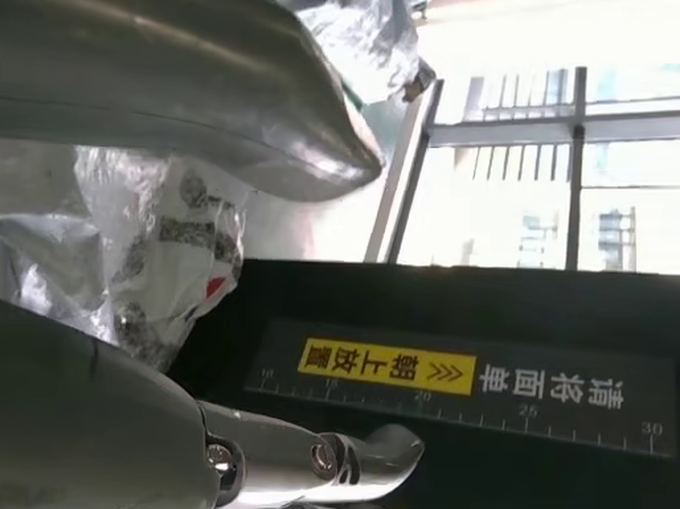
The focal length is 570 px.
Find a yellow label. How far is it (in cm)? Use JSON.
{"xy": [336, 358], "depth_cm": 30.8}
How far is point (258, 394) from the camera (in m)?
0.310
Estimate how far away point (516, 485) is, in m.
0.243
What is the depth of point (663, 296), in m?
0.269
